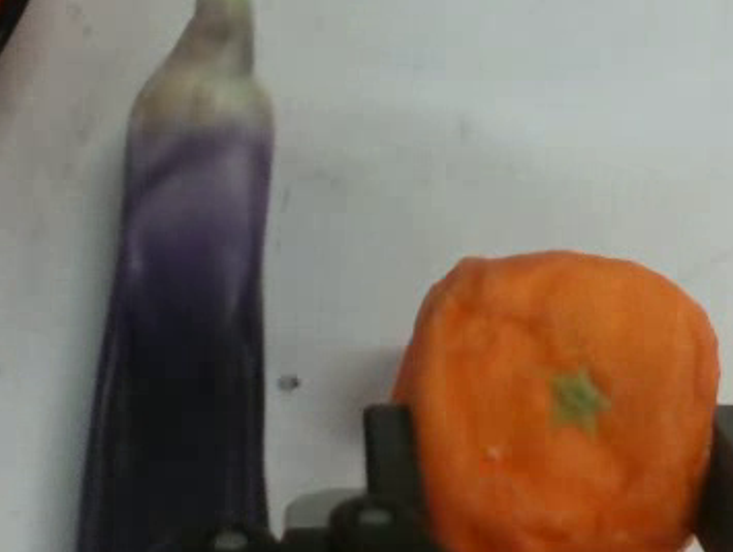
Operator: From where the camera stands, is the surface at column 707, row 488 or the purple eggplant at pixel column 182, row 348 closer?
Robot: The nearer one is the surface at column 707, row 488.
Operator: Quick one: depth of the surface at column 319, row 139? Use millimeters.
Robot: About 271 mm.
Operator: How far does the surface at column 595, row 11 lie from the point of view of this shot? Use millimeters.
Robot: Maybe 272 mm.
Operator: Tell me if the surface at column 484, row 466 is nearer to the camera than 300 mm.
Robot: Yes.
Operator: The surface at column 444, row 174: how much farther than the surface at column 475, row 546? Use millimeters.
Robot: That's about 102 mm.
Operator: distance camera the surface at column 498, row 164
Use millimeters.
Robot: Estimated at 269 mm.
